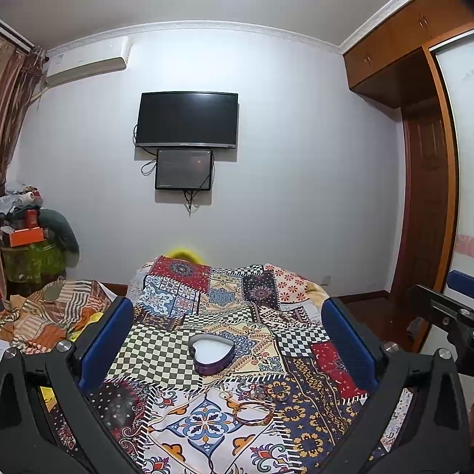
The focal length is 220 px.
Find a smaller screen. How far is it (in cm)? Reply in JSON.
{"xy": [184, 170], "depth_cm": 150.0}
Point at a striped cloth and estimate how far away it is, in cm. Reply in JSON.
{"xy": [55, 314], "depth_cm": 78.6}
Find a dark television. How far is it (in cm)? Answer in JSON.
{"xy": [187, 119], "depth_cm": 144.1}
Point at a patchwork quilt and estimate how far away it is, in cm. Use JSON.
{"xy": [227, 419], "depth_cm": 24.0}
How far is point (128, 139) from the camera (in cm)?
148.7
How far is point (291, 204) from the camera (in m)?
1.700
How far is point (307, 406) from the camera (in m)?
0.250
